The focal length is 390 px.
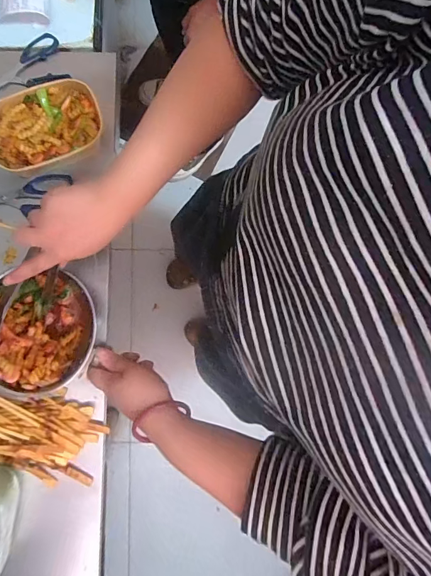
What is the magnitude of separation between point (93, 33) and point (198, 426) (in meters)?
0.699

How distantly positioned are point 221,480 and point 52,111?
0.508 meters

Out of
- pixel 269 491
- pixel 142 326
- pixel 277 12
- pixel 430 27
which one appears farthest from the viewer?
pixel 142 326

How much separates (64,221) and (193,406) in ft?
3.397

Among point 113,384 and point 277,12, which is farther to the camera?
point 113,384

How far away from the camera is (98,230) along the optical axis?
423 mm

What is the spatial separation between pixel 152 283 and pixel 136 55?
2.870 ft

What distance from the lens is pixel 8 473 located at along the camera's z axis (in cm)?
53.9

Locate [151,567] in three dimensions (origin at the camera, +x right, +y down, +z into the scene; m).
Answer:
(-0.227, 0.814, 1.433)

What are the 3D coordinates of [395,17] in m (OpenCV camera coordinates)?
(0.096, -0.147, 0.204)

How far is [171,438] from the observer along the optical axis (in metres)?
0.451

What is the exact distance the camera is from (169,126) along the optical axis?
390mm

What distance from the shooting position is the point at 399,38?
209 mm

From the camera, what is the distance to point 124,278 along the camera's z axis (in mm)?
1363

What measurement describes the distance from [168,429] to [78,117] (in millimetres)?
422

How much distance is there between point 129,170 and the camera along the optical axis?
40.2 cm

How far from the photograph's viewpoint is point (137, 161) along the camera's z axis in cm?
40.0

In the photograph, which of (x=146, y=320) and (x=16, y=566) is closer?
(x=16, y=566)

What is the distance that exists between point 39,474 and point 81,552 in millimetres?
115

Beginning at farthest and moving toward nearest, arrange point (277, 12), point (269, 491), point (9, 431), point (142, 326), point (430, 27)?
1. point (142, 326)
2. point (9, 431)
3. point (269, 491)
4. point (277, 12)
5. point (430, 27)

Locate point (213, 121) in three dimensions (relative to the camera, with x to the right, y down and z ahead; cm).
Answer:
(-0.3, -17.9, 39.5)

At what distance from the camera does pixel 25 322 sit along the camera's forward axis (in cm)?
51.3

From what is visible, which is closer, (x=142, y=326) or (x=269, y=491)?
(x=269, y=491)
